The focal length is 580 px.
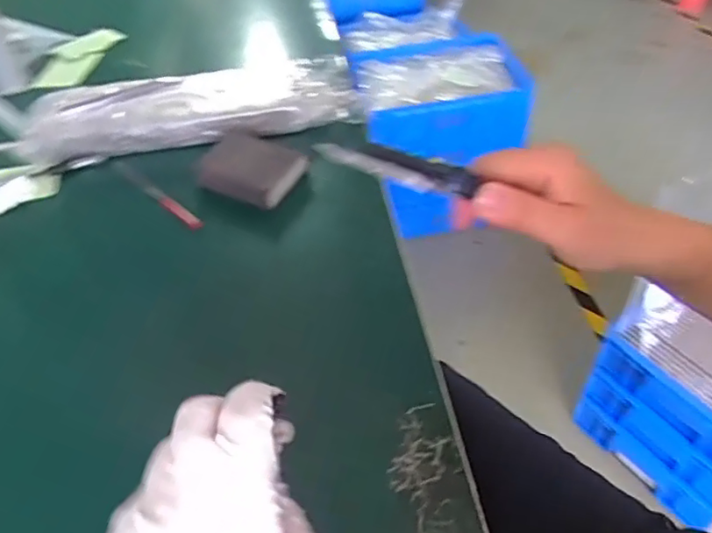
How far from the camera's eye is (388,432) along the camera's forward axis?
1.729ft

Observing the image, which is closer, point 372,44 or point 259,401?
point 259,401

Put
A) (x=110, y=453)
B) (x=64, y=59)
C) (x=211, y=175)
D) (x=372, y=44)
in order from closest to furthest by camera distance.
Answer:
1. (x=211, y=175)
2. (x=110, y=453)
3. (x=64, y=59)
4. (x=372, y=44)

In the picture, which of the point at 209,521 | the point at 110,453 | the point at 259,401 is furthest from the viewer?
the point at 110,453

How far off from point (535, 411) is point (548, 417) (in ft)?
0.10

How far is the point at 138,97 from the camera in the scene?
2.111 feet

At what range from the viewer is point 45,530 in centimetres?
66.0

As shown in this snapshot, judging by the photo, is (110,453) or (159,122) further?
(110,453)

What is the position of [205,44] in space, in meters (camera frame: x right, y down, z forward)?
(-0.383, -0.567, 1.471)

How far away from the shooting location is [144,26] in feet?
4.70

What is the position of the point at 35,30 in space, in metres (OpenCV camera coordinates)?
(-0.440, -0.324, 0.791)

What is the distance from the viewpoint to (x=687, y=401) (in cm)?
85.7

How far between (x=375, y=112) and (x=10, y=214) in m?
0.82

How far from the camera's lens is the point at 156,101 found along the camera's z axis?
0.64 meters

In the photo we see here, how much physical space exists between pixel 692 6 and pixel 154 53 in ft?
5.53

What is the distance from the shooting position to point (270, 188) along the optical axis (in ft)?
1.83

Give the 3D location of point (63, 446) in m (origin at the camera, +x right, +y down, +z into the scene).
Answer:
(-0.343, 0.211, 0.677)

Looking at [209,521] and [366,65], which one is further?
[366,65]

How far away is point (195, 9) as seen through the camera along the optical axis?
136.8 centimetres

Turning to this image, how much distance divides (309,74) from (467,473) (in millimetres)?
473

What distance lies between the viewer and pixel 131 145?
62.5cm

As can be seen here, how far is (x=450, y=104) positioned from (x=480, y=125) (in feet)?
0.34

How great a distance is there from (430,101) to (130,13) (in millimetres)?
762
